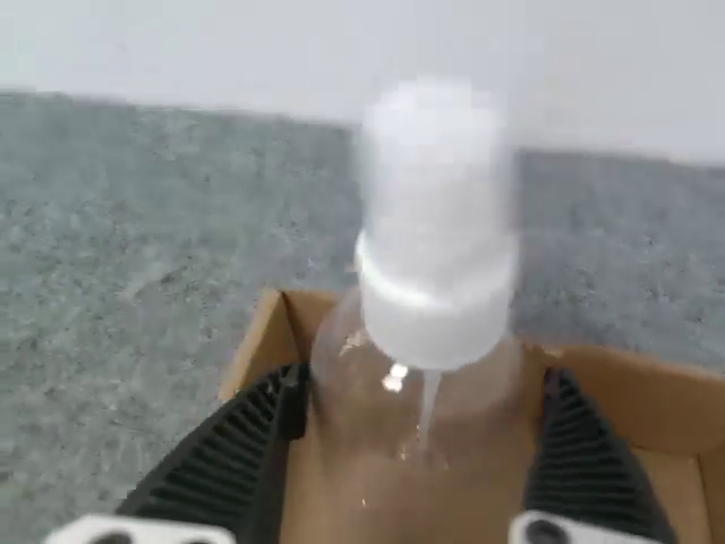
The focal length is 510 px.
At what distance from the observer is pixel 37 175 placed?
0.909 feet

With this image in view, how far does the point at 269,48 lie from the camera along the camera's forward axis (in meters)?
0.28

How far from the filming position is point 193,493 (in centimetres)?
8.3

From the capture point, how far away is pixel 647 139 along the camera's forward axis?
0.956 ft

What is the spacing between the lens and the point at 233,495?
0.08m

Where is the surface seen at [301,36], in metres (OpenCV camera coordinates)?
(-0.037, -0.125, 0.272)

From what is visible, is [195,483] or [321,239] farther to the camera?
[321,239]

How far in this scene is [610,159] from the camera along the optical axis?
0.30m

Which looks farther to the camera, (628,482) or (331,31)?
(331,31)

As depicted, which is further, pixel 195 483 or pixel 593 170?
pixel 593 170

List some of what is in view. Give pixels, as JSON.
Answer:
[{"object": "clear bottle", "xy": [374, 375]}, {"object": "cardboard box", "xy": [266, 329]}]

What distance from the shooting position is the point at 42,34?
0.963 feet

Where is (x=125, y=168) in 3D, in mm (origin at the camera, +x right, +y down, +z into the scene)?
(-135, -57, 281)

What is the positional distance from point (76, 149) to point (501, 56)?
0.779 feet

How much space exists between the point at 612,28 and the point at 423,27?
90mm

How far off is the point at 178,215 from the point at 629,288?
0.23 m

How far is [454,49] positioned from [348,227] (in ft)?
0.35

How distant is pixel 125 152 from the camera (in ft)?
0.94
